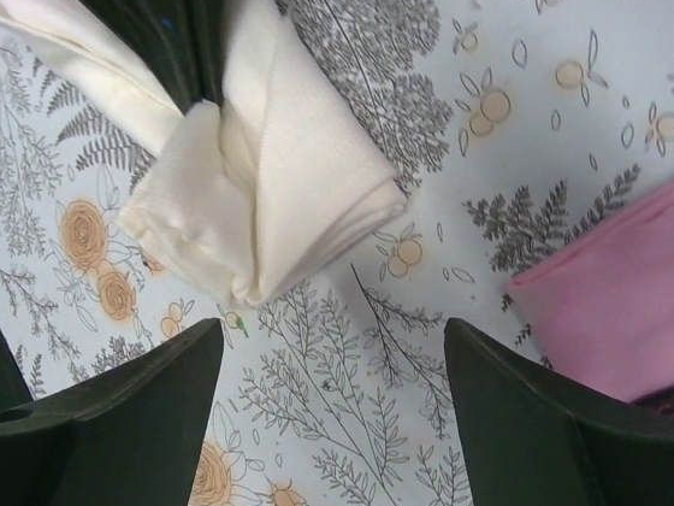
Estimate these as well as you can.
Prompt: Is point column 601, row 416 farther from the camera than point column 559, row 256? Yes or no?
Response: no

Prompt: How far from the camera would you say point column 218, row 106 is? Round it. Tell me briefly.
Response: Roughly 20 cm.

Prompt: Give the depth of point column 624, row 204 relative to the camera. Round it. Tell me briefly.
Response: I'd estimate 15 cm.

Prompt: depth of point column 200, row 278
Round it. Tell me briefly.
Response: The camera is 17 cm from point column 200, row 278.

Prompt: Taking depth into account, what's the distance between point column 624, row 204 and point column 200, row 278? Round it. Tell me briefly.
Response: They're about 14 cm apart.

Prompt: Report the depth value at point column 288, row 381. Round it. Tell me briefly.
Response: The depth is 21 cm.

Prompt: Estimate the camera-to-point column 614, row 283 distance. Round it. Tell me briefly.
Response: About 14 cm.

